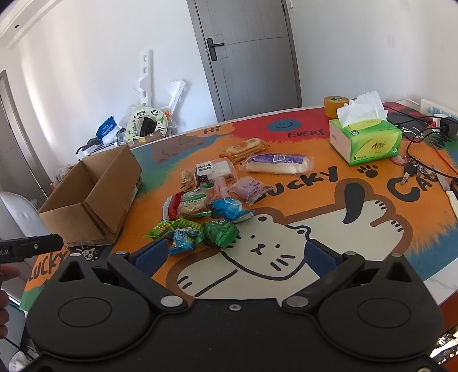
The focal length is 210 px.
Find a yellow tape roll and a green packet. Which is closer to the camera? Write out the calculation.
Yellow tape roll: at (333, 102), depth ≈ 52.9 cm
Green packet: at (220, 233), depth ≈ 26.0 cm
Depths: 26.0 < 52.9
Closer to the camera: green packet
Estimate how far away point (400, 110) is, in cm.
53.4
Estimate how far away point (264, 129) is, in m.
0.561
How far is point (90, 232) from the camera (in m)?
0.294
